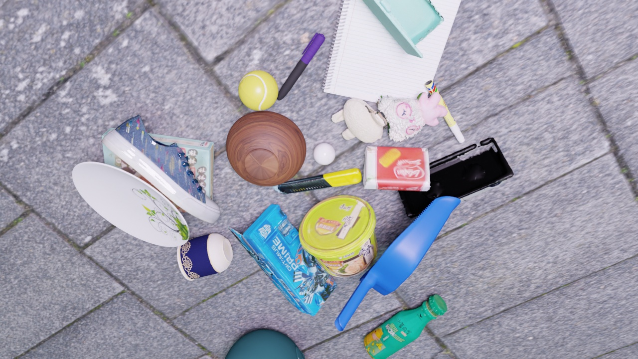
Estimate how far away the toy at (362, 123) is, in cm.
77.7
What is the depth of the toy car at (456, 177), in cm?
83.0
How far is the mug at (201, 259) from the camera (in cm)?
94.3
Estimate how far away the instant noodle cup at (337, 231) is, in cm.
86.2
